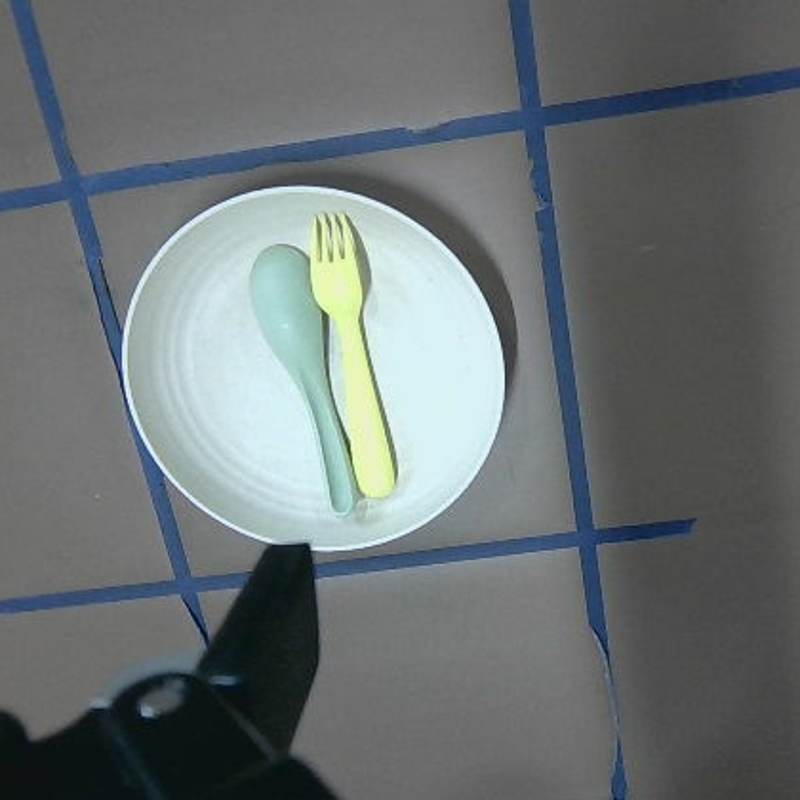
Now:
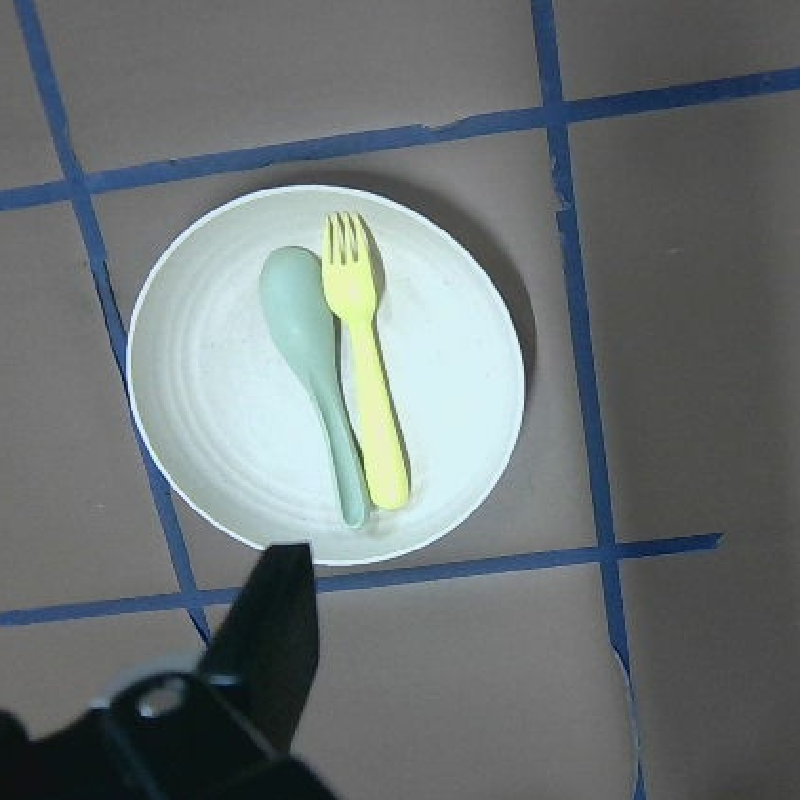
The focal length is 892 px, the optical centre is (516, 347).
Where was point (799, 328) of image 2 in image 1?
[767, 322]
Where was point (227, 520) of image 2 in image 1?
[220, 509]
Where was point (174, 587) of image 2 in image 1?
[169, 574]
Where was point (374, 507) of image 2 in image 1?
[361, 496]
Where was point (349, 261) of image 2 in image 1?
[336, 259]
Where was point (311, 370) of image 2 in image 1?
[300, 364]
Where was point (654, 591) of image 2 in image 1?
[631, 575]
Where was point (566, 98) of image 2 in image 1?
[544, 102]
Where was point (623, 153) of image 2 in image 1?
[598, 155]
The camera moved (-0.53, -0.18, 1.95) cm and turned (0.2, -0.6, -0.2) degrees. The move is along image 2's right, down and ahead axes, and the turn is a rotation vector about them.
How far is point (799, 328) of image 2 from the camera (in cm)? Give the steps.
Match in image 1: (767, 322)
Lens distortion: small
With the camera's turn undone = (767, 322) rotated by (-0.2, 0.6, 0.2) degrees = (777, 326)
Shift in x = 777 - 799 = -22 px
Pixels from centre = 777 - 516 = 261 px
Depth = (focal length × move right - pixels from centre × move ahead) / shift = (892 × (-0.53) - 261 × 1.95) / (-22) = (-472.76 - 508.95) / (-22) = -981.71 / (-22) = 44.6 cm
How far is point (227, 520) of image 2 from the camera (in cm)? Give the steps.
Match in image 1: (220, 509)
Lens distortion: small
With the camera's turn undone = (220, 509) rotated by (-0.2, 0.6, 0.2) degrees = (230, 511)
Shift in y = 511 - 520 = -9 px, too small to triangulate
Depth by eye ≈ 46.1 cm
